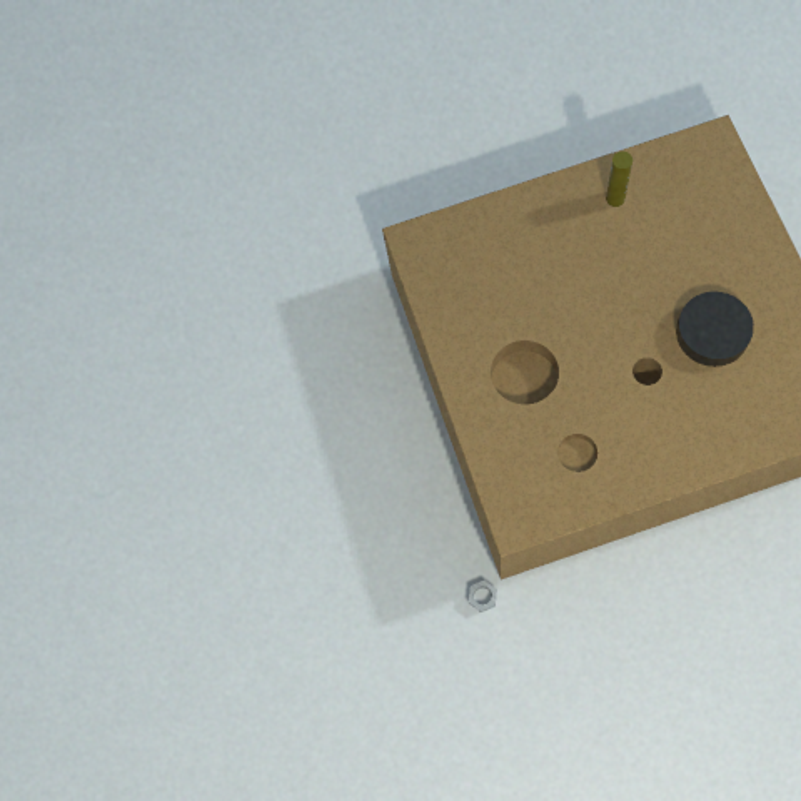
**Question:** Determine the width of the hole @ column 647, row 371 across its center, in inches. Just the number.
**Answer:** 0.5

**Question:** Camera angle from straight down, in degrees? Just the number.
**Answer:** 20

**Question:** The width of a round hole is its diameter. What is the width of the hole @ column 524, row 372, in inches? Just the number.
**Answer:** 1.3

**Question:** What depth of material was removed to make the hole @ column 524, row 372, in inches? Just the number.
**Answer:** 0.5

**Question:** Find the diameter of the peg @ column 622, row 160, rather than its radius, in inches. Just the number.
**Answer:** 0.4

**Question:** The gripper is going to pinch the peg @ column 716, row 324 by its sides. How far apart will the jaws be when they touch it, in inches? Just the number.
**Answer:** 1.3

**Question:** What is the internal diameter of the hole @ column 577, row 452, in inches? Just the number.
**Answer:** 0.7

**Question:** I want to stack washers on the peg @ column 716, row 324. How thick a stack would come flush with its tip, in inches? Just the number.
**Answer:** 0.4

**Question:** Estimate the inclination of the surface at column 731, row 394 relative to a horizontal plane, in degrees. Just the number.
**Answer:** 0

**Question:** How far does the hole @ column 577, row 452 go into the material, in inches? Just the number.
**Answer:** 0.3

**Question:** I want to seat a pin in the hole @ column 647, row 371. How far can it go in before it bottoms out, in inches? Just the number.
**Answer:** 0.7

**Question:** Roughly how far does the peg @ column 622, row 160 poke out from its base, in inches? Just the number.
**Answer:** 1.4

